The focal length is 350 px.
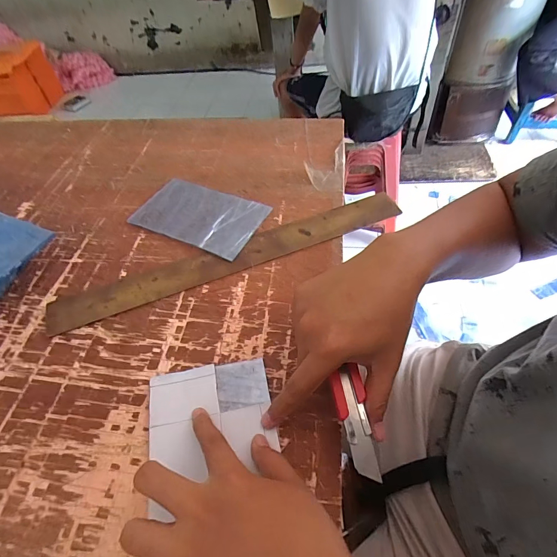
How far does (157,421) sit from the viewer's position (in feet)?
0.990

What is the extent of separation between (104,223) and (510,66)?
7.650 feet

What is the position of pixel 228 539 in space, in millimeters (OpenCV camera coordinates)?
(-27, 143, 189)

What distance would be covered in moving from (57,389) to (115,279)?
13.3 centimetres

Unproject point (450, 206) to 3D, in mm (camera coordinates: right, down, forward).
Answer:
(197, -82, 395)

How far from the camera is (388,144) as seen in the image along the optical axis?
4.251 feet

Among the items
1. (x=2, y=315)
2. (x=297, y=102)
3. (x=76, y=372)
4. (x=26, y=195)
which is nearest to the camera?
(x=76, y=372)

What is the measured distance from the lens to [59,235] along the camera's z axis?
46.7 cm

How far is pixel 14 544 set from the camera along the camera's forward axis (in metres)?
0.257

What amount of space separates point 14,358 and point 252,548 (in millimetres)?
315

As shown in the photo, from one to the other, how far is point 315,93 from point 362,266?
1.341m

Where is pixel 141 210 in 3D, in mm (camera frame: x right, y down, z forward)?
(-189, -94, 477)

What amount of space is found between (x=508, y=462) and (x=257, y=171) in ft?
1.526

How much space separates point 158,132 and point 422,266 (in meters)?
0.536

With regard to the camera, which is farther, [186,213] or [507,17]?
[507,17]

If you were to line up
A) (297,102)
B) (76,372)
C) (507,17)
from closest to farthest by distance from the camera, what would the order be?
(76,372) → (297,102) → (507,17)

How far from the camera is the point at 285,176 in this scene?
52.3cm

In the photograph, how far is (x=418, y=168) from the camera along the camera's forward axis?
2.021 m

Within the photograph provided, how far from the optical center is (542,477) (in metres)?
0.252

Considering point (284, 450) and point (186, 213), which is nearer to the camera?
point (284, 450)

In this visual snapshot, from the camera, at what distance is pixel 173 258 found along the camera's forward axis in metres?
0.428

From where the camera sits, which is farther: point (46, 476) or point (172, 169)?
point (172, 169)

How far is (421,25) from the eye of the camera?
1.007m
